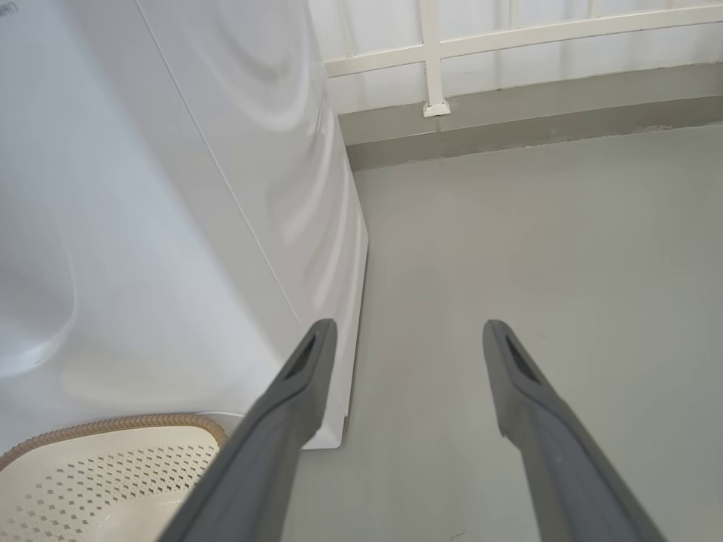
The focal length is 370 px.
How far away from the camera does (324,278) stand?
431mm

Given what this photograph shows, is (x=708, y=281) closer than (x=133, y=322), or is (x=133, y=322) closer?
(x=133, y=322)

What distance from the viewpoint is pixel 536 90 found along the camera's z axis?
0.931 metres

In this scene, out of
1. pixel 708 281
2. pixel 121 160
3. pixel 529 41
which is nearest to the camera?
pixel 121 160

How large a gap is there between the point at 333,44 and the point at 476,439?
0.910 metres

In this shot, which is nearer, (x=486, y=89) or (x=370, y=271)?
(x=370, y=271)

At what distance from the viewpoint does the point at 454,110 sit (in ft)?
3.084

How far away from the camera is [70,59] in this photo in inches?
6.32

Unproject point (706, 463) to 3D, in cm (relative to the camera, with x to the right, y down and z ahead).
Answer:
(34.5, 19.4, 32.8)

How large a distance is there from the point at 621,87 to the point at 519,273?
0.667 meters

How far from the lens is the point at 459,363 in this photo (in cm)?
48.6

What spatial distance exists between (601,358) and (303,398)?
48.2 cm

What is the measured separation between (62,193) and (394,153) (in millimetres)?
774

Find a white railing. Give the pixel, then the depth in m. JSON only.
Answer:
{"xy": [435, 59], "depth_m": 0.853}

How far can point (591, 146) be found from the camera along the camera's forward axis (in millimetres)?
783

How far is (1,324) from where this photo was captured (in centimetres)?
33.4

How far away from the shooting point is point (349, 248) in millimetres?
561

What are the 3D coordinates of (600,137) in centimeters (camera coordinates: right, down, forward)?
(55.5, -31.2, 80.1)
